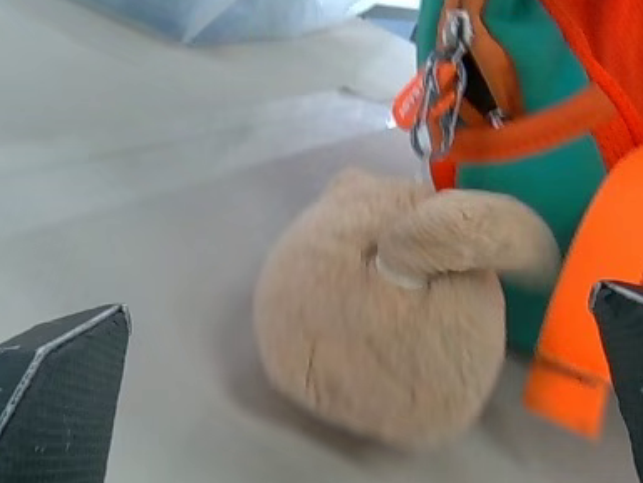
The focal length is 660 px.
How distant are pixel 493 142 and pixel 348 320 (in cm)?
8.7

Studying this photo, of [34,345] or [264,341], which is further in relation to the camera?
[264,341]

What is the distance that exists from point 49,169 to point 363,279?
0.544 feet

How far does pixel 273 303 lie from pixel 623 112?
0.399 feet

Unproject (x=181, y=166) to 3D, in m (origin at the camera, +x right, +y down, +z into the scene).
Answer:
(-0.067, -0.036, 0.317)

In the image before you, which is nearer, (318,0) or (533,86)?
(533,86)

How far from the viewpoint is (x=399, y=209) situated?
0.621ft

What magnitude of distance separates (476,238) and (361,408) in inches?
2.09

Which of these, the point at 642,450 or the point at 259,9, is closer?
the point at 642,450

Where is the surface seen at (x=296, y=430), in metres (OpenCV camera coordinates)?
(-0.007, 0.053, 0.182)

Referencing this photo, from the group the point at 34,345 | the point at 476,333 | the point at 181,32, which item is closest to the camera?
the point at 34,345

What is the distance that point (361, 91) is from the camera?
527mm

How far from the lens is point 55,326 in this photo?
84mm

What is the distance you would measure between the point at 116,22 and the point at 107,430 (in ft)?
1.528

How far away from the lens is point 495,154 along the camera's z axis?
0.222 m

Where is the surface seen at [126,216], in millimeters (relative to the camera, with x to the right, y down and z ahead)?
(-78, -10, 261)

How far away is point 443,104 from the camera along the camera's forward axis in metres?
0.215

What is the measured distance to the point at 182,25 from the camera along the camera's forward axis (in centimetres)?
45.4

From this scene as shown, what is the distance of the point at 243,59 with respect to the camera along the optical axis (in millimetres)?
507

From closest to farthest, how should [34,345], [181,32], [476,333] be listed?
1. [34,345]
2. [476,333]
3. [181,32]

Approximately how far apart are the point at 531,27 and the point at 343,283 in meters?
0.107

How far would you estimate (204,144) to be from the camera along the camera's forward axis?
0.348m

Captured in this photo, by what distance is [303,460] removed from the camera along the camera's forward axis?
0.175 m
